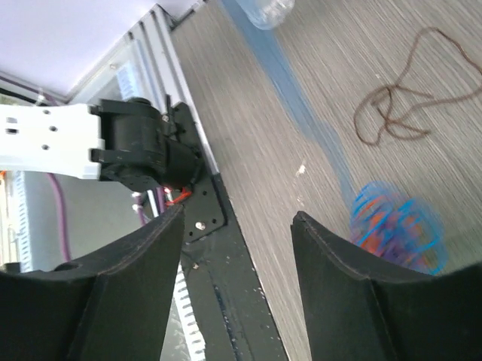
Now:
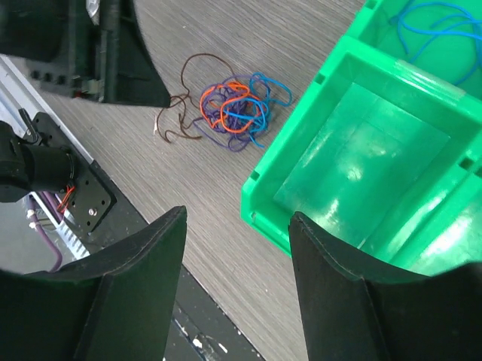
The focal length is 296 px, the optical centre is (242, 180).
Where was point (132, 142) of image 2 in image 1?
[267, 173]
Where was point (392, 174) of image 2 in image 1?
out of view
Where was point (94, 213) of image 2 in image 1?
[201, 228]
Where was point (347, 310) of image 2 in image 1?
on the gripper
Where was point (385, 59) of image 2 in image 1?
out of view
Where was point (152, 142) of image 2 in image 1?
[291, 183]
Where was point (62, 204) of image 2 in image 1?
[172, 202]
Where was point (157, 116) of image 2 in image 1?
[307, 159]
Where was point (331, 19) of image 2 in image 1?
out of view
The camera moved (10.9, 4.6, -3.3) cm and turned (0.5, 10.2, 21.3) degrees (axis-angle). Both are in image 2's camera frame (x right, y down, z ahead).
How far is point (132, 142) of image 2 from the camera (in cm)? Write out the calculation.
Match in image 1: (267, 173)
Lens distortion: small
With the camera's turn undone = (267, 173) rotated by (-0.5, -10.2, -21.3) degrees = (212, 177)
Parallax in x = 212 - 132 = 80 px
Pixels from centre = 212 - 242 = -30 px
Depth = (focal length * move right - pixels from centre * move ahead) / parallax = (296 * 10.9 - (-30) * (-3.3)) / 80 = (3226.4 - 99) / 80 = 3127.4 / 80 = 39.1 cm
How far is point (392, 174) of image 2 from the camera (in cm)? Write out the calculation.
Match in image 1: out of view, so can't triangulate
Depth: about 27.0 cm
